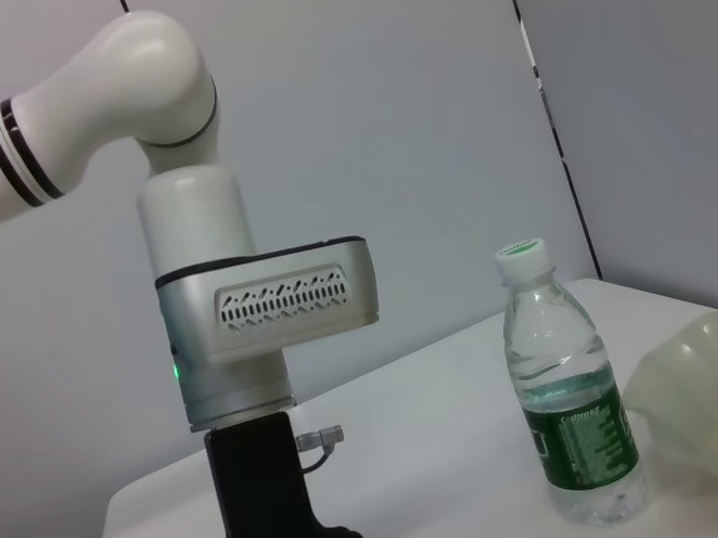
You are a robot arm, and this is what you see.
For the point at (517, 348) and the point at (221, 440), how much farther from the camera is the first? 68 mm.
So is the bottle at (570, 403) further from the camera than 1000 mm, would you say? No.
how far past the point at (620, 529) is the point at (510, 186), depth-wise 431 mm.
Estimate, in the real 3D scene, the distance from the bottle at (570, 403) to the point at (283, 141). 485 mm.
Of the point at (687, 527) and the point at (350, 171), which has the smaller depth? The point at (687, 527).
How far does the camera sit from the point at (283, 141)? 824 mm.
